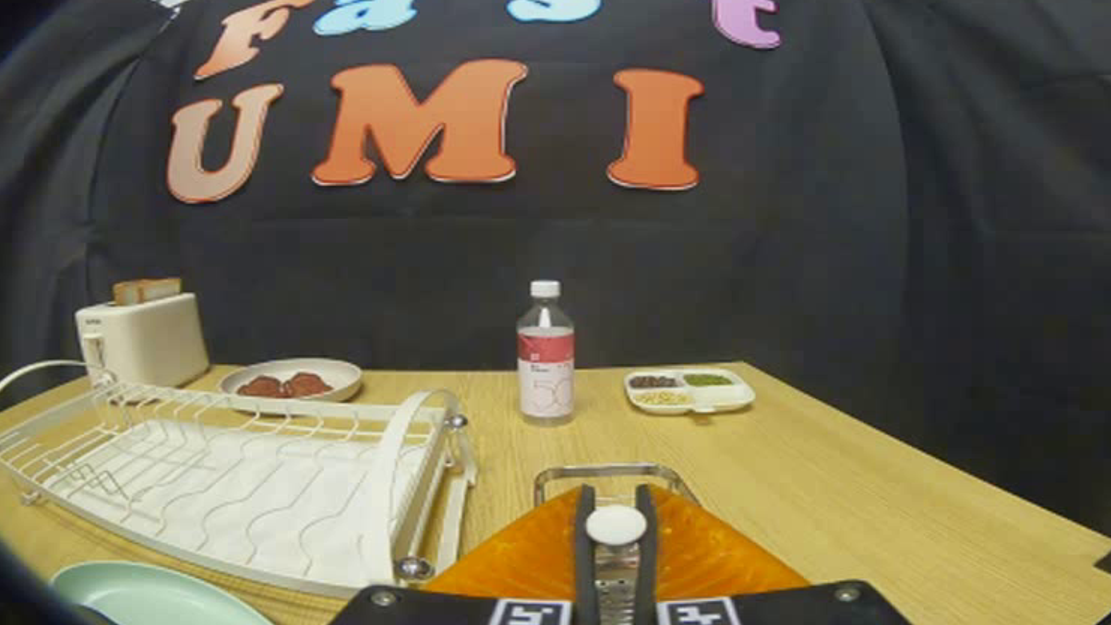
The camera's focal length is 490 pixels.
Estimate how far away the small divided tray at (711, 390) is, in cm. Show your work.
Actual span ≈ 16.4 cm
Edge pixels: (624, 391), (751, 391)
Span in the image = 751 - 624 = 127 px
Distance = focal length * actual span / span in the image = 490 * 16.4 / 127 = 63.3 cm
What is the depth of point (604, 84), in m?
0.728
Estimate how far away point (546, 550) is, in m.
0.100
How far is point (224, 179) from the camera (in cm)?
65.9
